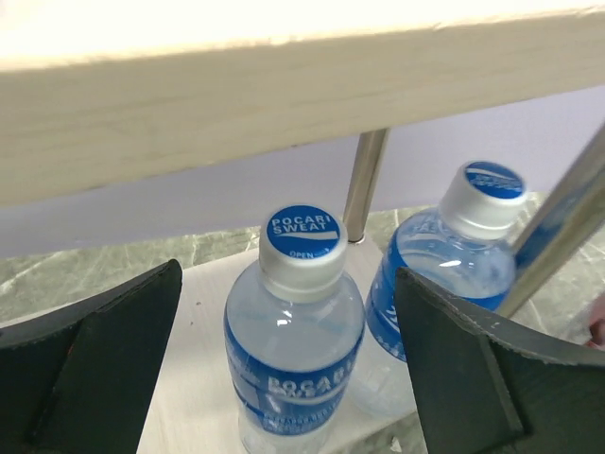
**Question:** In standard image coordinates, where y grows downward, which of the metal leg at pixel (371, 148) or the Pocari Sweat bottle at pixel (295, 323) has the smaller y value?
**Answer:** the metal leg

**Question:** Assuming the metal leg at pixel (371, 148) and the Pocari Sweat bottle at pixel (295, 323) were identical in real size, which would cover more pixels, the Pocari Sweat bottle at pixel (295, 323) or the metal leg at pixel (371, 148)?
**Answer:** the Pocari Sweat bottle

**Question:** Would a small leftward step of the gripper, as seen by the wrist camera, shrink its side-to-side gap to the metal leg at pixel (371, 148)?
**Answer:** no

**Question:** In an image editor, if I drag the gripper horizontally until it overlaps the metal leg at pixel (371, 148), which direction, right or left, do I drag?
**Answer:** right

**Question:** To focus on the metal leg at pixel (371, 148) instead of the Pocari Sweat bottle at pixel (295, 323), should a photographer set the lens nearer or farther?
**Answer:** farther

